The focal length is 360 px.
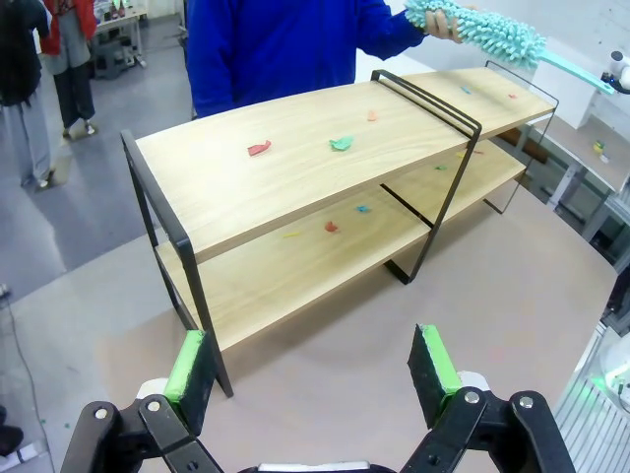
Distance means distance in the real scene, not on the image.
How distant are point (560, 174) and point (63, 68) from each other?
156.74 inches

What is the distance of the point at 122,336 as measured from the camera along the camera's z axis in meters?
0.557

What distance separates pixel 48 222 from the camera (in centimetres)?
170.9

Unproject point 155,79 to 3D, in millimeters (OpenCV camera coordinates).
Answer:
(-1573, -1599, 3025)

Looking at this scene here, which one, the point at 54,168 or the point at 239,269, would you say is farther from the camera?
the point at 54,168

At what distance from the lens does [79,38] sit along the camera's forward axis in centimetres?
165.9

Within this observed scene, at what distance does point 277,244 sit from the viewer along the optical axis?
1.759 ft

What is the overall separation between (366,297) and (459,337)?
19.8 cm

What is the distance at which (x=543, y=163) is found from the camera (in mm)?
2686

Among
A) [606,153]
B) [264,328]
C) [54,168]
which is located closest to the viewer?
[264,328]

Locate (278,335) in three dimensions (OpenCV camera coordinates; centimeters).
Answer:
(-6.4, 16.3, 60.5)

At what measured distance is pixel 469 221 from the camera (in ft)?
2.795

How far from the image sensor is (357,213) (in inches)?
23.44

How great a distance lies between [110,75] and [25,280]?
2423 millimetres

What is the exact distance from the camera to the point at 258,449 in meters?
0.469

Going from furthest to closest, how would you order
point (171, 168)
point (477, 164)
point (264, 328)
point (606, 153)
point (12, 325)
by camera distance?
1. point (606, 153)
2. point (12, 325)
3. point (477, 164)
4. point (264, 328)
5. point (171, 168)

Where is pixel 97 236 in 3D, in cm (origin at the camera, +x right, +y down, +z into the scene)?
(-117.5, -3.2, 169.1)

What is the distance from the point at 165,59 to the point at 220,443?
4044 mm

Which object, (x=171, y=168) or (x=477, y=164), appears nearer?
(x=171, y=168)

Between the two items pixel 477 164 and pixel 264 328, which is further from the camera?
pixel 477 164

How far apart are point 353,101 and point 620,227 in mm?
2422

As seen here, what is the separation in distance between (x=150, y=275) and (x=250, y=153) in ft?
4.577

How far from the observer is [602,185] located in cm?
235.3
